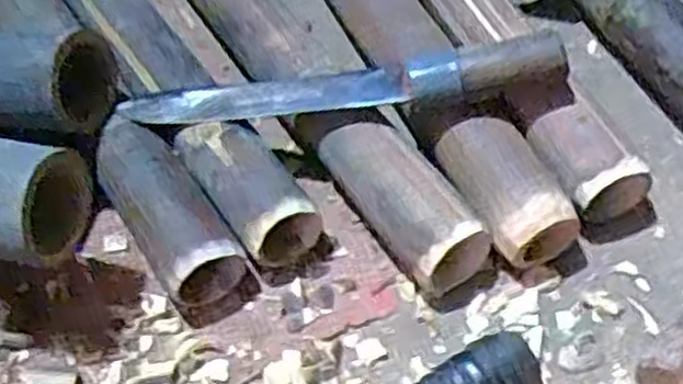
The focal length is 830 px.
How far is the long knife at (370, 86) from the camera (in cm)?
60.3
